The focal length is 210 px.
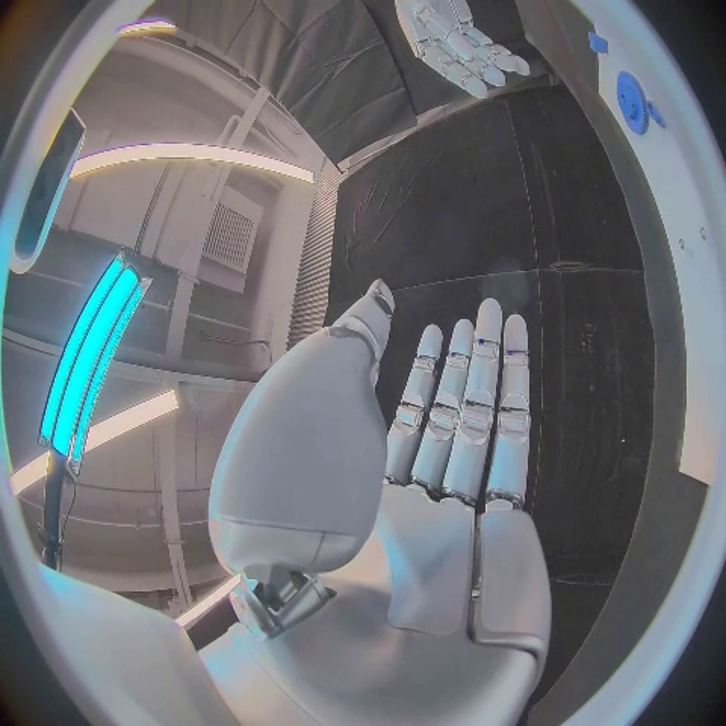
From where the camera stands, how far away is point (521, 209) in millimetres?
500

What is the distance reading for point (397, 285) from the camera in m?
0.864

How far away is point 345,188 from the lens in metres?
1.189

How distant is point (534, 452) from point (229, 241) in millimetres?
2536

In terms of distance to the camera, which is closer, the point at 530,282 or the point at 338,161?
the point at 530,282

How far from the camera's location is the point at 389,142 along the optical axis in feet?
3.064

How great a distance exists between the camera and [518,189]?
0.500 meters

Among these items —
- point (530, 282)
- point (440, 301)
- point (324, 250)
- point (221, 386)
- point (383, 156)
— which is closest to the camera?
point (530, 282)

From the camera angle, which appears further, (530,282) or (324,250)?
(324,250)

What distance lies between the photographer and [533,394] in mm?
477

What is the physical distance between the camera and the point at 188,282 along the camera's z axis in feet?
4.562

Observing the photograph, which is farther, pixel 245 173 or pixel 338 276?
pixel 245 173

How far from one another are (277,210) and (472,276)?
2218mm

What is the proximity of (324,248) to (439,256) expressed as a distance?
100.8 centimetres

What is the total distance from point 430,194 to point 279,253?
165.7 cm

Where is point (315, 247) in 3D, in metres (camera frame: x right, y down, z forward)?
(-0.419, -0.787, 1.546)

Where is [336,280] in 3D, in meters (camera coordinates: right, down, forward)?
(-0.180, -0.418, 1.190)

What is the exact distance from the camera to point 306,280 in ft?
5.297

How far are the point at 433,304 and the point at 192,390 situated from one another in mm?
2120

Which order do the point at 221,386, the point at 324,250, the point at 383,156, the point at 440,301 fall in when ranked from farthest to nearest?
the point at 221,386 > the point at 324,250 > the point at 383,156 > the point at 440,301

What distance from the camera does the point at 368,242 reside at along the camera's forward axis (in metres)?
1.008

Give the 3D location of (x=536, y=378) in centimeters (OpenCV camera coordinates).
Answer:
(49.7, 2.9, 47.6)

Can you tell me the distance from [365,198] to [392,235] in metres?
0.349
